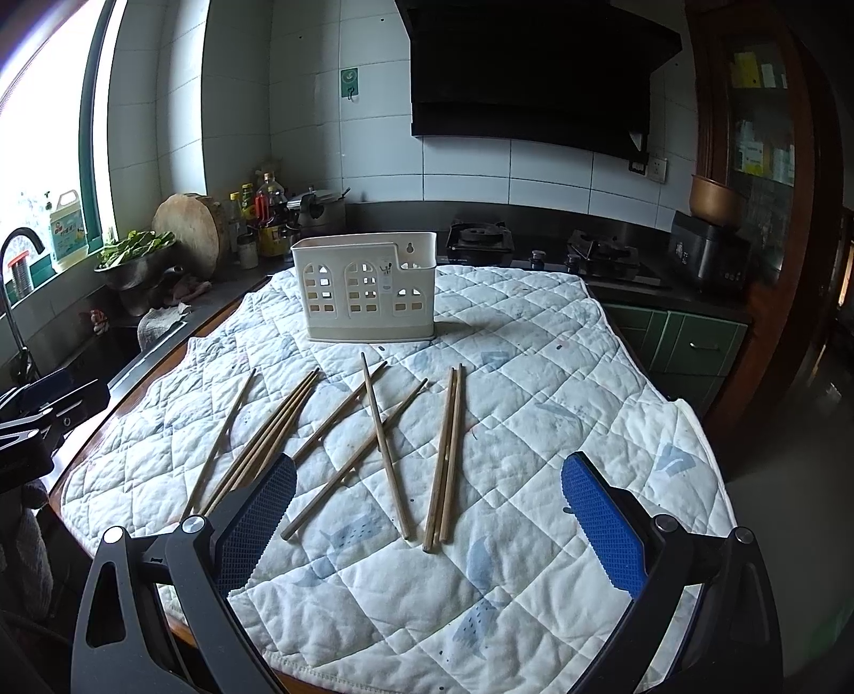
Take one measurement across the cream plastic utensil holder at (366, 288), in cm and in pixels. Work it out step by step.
Actual size: about 16.0 cm
Edges: (363, 233), (367, 341)
Size in the image = sqrt((367 - 363)^2 + (341 - 233)^2) = 108 px
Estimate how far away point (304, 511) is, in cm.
24.0
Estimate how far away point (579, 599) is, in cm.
17.3
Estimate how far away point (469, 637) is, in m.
0.160
